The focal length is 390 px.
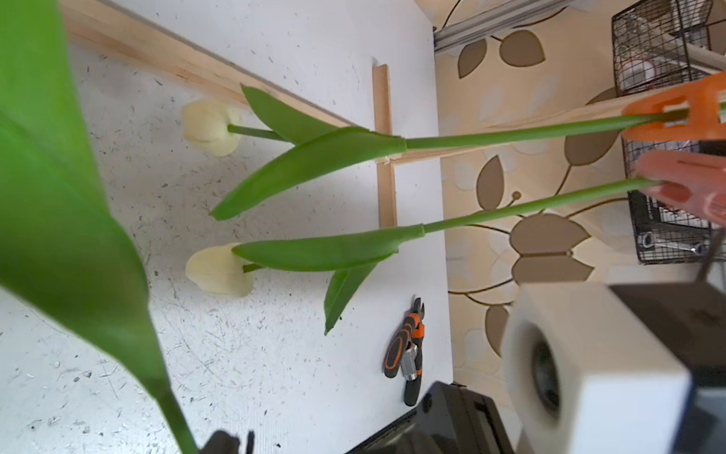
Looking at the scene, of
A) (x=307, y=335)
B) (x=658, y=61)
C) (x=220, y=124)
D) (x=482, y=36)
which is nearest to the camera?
(x=220, y=124)

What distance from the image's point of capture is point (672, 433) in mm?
83

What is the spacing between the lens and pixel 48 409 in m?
0.217

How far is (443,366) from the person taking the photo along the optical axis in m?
0.748

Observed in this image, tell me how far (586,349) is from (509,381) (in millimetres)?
29

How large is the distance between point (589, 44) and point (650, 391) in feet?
2.922

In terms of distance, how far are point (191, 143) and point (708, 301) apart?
33.0cm

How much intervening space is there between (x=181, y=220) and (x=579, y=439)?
0.299 metres

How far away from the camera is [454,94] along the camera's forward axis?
3.056 feet

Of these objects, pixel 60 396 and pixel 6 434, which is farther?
pixel 60 396

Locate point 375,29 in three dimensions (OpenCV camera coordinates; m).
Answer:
(0.016, -0.298, 0.636)

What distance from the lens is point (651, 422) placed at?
8.2cm

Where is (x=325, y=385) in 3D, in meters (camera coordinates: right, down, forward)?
(-0.046, 0.173, 0.447)

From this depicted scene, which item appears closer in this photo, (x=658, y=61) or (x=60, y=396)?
(x=60, y=396)

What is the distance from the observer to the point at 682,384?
79 mm

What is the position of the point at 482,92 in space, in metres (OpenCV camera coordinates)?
(0.258, -0.280, 0.900)

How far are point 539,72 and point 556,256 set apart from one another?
0.355 m

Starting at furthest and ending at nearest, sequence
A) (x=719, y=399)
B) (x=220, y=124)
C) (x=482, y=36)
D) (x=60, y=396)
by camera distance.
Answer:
(x=482, y=36)
(x=220, y=124)
(x=60, y=396)
(x=719, y=399)

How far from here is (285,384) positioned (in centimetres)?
39.2

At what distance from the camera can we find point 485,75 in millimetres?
900

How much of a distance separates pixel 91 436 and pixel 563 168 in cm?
83.7

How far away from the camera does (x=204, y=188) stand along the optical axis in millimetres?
329

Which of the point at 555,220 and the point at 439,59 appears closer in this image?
the point at 555,220
